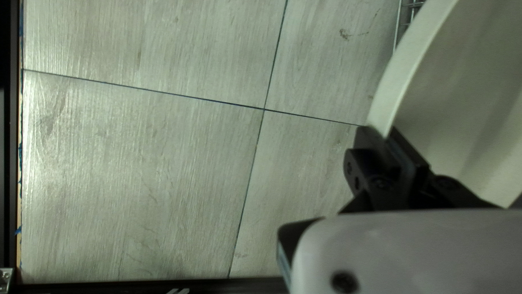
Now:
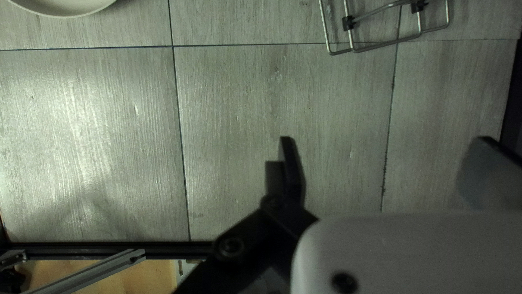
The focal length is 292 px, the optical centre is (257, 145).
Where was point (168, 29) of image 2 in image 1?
[264, 94]
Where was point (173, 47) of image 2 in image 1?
[264, 110]
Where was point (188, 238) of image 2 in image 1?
[227, 276]
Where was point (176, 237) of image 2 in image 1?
[216, 275]
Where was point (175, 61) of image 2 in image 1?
[263, 122]
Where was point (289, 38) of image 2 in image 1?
[354, 120]
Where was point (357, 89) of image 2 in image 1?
hidden
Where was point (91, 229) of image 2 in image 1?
[130, 268]
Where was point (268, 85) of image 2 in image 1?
[329, 153]
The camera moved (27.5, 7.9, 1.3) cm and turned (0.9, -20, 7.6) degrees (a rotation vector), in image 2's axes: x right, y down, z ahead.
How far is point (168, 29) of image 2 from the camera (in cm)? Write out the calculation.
Match in image 1: (264, 94)
Lens distortion: small
Without the rotation = (264, 94) rotated by (-0.9, 20, -7.6) degrees = (364, 88)
Disparity in x = 364 - 168 = 196 px
Pixels from centre = 364 - 257 = 107 px
Depth = (focal length · move right - pixels from centre · move ahead) / disparity = (292 · 27.5 - 107 · 1.3) / 196 = (8030 - 139.1) / 196 = 7890.9 / 196 = 40.3 cm
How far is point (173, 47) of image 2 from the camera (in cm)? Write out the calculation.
Match in image 1: (264, 110)
Lens distortion: small
Without the rotation = (264, 110) rotated by (-0.9, 20, -7.6) degrees = (366, 105)
Disparity in x = 366 - 173 = 193 px
Pixels from centre = 366 - 257 = 109 px
Depth = (focal length · move right - pixels from centre · move ahead) / disparity = (292 · 27.5 - 109 · 1.3) / 193 = (8030 - 141.7) / 193 = 7888.3 / 193 = 40.9 cm
